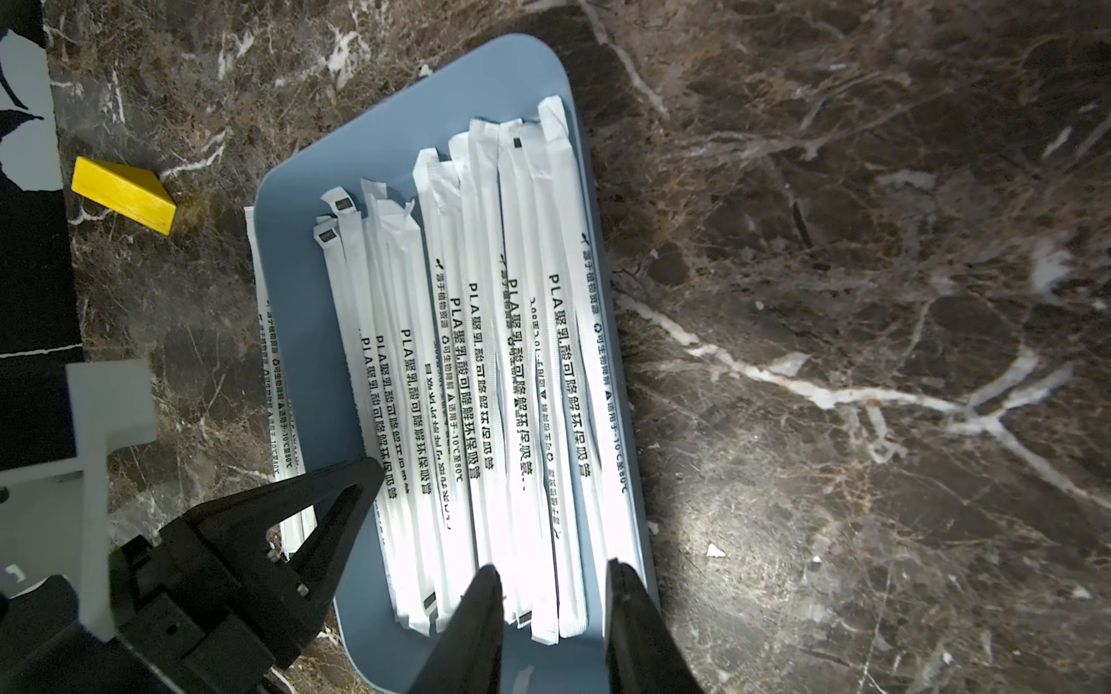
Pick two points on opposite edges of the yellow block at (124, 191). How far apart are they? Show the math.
Actual span: about 3.5 cm
Opposite edges: (116, 211), (136, 168)
Span in pixels = sqrt((136 - 116)^2 + (211 - 168)^2) = 47 px
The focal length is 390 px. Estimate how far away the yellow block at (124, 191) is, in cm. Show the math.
Depth = focal length * actual span / span in pixels = 390 * 3.5 / 47 = 29.0 cm
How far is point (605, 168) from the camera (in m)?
0.17
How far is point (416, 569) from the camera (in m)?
0.23
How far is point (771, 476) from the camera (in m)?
0.16
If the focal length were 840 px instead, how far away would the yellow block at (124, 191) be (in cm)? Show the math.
Depth = focal length * actual span / span in pixels = 840 * 3.5 / 47 = 62.6 cm
